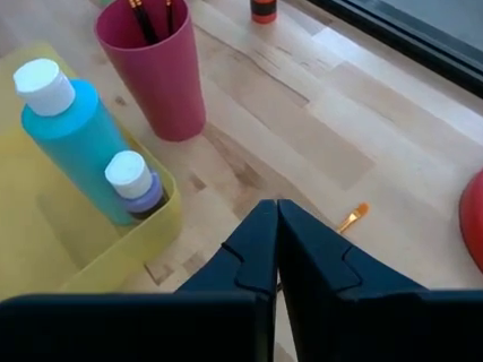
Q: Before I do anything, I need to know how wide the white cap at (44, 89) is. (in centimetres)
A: 2.6 cm
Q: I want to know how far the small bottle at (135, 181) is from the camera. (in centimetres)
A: 24.1 cm
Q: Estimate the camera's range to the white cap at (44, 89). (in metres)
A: 0.205 m
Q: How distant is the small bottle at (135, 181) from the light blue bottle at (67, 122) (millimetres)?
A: 55 mm
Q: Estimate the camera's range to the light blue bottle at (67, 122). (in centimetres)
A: 21.9 cm
